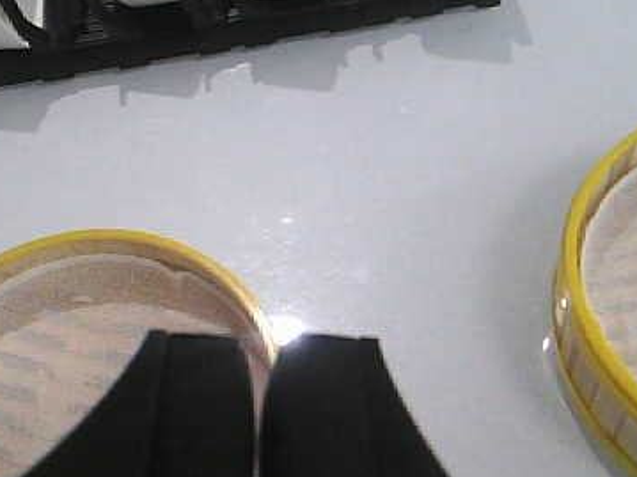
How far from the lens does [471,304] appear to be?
1.606 ft

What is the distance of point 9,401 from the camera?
46.0cm

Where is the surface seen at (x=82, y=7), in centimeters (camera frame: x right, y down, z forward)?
(-17.7, -17.3, 63.8)

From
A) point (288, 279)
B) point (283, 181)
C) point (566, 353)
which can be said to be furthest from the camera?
point (283, 181)

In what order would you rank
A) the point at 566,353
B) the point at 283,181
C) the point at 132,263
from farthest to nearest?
the point at 283,181 → the point at 132,263 → the point at 566,353

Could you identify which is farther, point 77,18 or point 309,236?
point 77,18

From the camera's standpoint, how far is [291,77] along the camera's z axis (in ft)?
1.97

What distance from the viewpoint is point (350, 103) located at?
581 mm

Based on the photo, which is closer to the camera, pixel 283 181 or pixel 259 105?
pixel 283 181

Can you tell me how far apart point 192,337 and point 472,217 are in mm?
424

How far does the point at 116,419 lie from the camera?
0.09 metres

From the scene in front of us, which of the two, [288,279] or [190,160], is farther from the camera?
[190,160]

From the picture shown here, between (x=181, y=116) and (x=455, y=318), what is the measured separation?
23.7 centimetres

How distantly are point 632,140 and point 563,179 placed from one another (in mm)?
77

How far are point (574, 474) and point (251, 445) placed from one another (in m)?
0.38

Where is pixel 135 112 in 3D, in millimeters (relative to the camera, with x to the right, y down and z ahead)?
(-128, -88, 600)

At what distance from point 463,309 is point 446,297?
12 mm

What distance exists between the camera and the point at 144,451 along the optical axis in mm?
86

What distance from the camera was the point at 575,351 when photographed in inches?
16.56

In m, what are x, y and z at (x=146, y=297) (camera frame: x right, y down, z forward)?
(-0.096, 0.033, 0.482)

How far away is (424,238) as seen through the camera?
51.7 cm

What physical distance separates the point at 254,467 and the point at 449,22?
560mm

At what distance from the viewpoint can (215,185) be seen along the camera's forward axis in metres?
0.56
